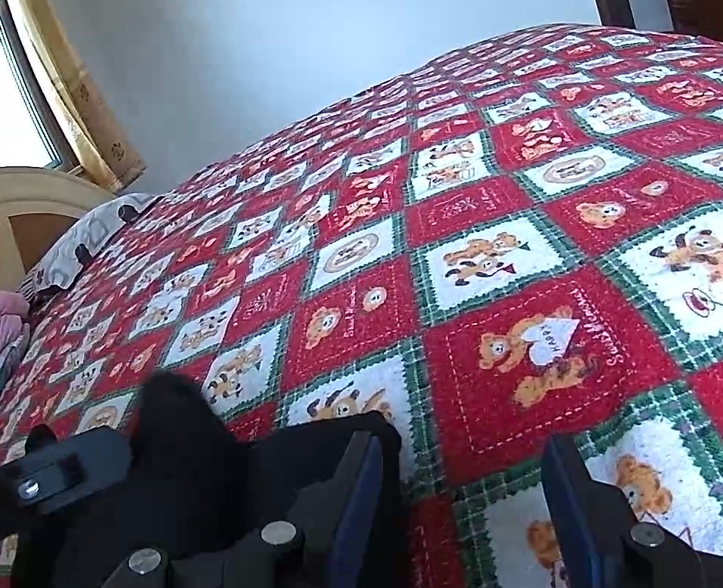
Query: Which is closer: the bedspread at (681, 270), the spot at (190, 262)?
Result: The bedspread at (681, 270) is nearer.
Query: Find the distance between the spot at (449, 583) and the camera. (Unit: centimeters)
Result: Looks like 13.3 cm.
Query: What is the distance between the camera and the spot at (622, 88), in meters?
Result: The depth is 0.478 m.
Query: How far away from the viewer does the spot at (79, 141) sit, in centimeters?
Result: 170.0 cm or so.
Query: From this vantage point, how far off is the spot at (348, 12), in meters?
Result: I'd estimate 2.049 m.
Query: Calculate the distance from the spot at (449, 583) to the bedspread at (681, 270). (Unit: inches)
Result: Roughly 6.4 in in a straight line.
